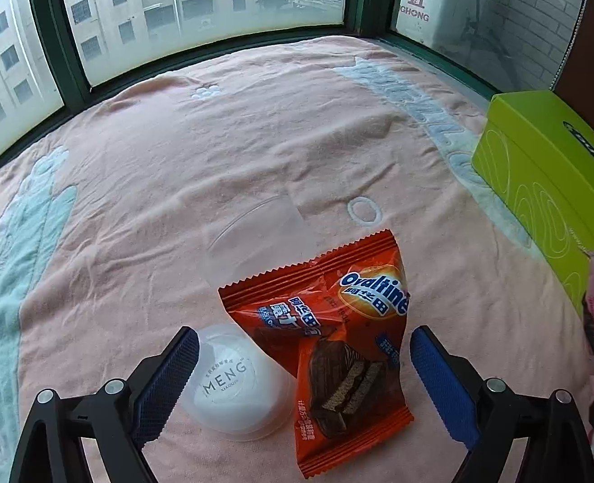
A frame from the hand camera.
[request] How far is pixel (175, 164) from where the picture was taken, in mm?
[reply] Estimated at 232 millimetres.
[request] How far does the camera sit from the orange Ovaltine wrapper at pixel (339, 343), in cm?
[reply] Roughly 9.5 centimetres from the viewpoint.
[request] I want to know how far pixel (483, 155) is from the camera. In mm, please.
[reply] It's roughly 216 millimetres from the lens.
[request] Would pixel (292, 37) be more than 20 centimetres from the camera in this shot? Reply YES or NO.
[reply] YES.
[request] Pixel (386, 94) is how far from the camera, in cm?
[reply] 31.5 centimetres, roughly.
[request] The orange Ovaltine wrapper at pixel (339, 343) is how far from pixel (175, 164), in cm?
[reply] 21.6 centimetres or so.
